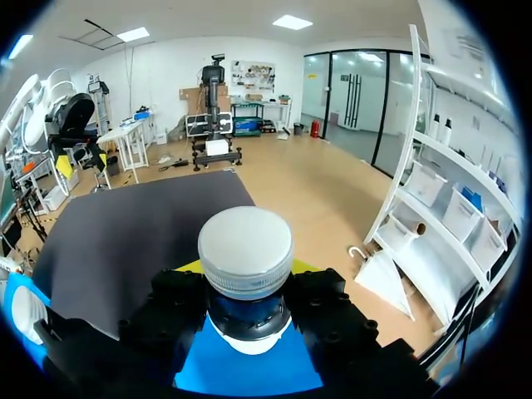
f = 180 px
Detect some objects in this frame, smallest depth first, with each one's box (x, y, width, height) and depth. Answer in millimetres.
- white storage bin: [378, 214, 40, 38], 972 mm
- cardboard box: [180, 85, 50, 30], 3171 mm
- tool pegboard: [231, 61, 44, 31], 3535 mm
- cardboard box: [245, 94, 18, 7], 3801 mm
- red fire extinguisher: [310, 120, 10, 18], 3858 mm
- white table: [263, 102, 27, 26], 4263 mm

